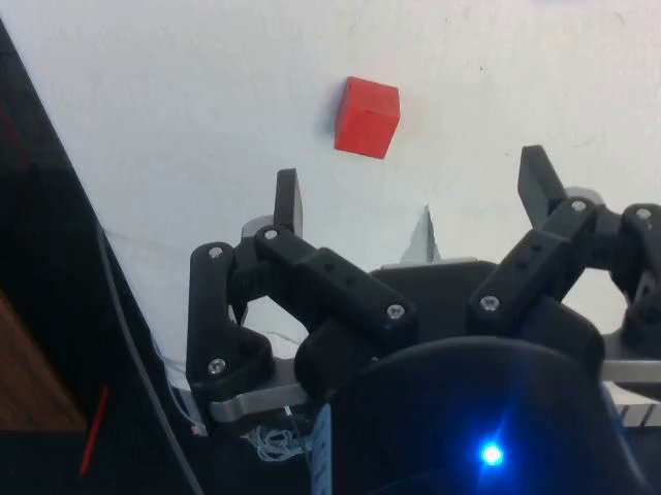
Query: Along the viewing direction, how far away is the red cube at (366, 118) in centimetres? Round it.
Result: 56
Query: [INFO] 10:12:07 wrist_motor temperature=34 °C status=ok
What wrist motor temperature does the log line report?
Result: 34 °C
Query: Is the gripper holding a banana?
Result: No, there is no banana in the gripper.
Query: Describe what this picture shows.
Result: A black robot gripper with open fingers and a glowing blue light reaches over a white surface where a small red block lies, with a dark area and some cables off to the side.
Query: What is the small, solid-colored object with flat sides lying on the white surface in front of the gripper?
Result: A red cube-shaped block
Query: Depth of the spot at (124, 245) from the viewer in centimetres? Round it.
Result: 75
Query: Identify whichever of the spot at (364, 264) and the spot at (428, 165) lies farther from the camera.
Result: spot at (364, 264)
